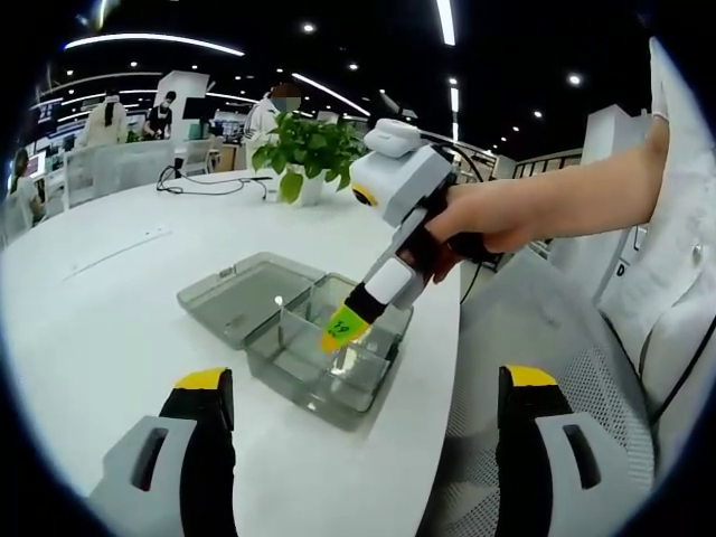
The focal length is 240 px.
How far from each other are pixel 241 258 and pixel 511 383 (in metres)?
0.40

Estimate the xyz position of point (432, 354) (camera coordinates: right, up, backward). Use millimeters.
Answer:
(87, -110, -274)

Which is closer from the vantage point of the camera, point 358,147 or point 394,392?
point 394,392

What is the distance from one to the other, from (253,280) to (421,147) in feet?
0.81

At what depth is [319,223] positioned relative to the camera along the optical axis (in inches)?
23.45

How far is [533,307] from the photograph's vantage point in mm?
246

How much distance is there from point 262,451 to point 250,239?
0.39m

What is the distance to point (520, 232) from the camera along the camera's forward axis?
0.502 ft

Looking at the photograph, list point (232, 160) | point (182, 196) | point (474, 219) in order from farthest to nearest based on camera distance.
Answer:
point (232, 160), point (182, 196), point (474, 219)

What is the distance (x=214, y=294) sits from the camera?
231 mm

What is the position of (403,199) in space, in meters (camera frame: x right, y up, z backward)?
(0.028, 0.048, -0.163)

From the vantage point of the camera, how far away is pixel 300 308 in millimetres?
252

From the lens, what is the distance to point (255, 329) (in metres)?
0.19

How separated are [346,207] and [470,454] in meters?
0.78

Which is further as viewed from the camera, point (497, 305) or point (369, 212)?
point (369, 212)

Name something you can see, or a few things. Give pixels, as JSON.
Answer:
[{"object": "box", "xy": [303, 337]}]

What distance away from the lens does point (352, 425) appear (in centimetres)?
17.1

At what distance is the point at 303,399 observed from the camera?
0.17 metres
